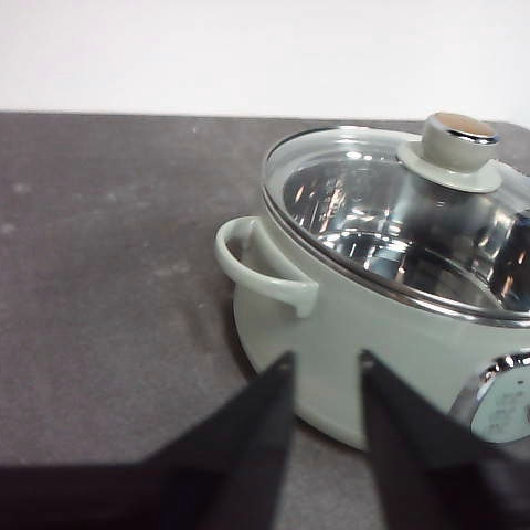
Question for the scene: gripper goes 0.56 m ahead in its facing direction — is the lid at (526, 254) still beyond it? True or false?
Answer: False
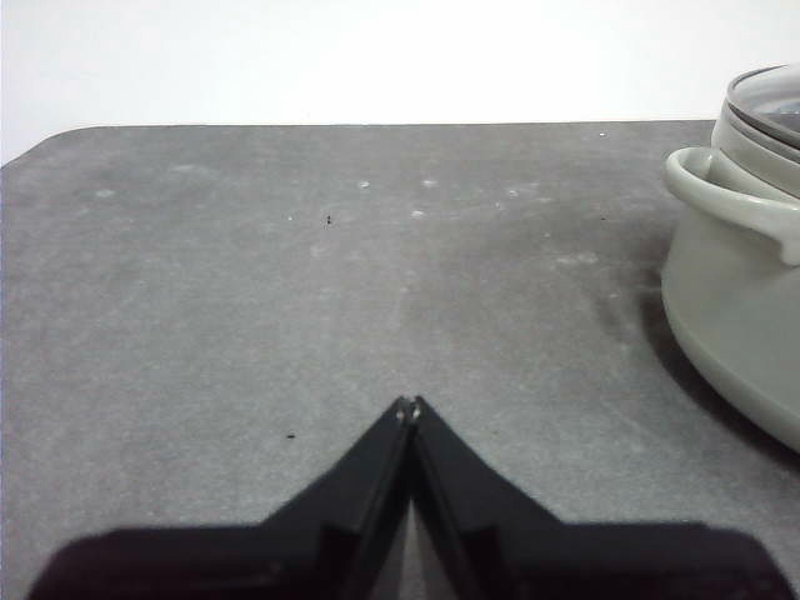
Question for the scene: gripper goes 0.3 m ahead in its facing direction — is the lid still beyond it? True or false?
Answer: False
